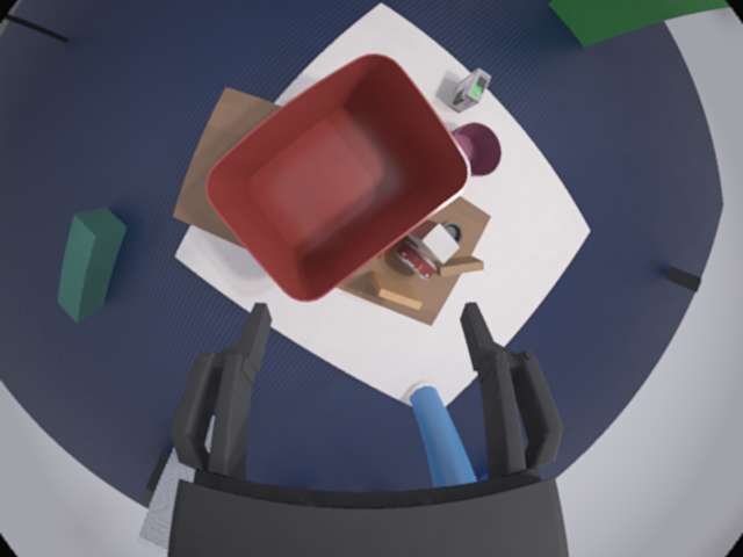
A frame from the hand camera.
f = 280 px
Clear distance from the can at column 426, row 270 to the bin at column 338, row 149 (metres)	0.058 meters
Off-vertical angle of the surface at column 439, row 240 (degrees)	90 degrees
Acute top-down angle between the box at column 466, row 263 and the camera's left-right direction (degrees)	6 degrees
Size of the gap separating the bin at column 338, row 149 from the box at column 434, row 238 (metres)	0.037 meters
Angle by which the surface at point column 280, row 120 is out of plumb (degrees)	0 degrees
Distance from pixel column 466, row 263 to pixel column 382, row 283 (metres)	0.184 meters
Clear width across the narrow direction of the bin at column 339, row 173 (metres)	0.227 meters
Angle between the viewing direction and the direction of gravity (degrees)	20 degrees
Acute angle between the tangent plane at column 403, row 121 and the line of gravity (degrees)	0 degrees
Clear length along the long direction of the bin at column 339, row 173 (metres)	0.305 meters
